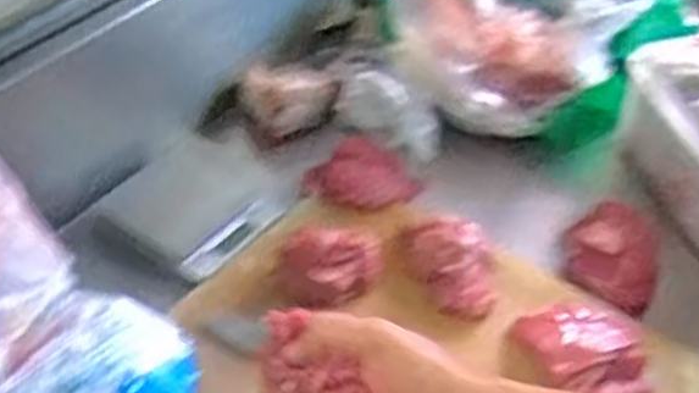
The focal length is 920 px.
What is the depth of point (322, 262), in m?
0.69
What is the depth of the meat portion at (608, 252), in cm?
73.2
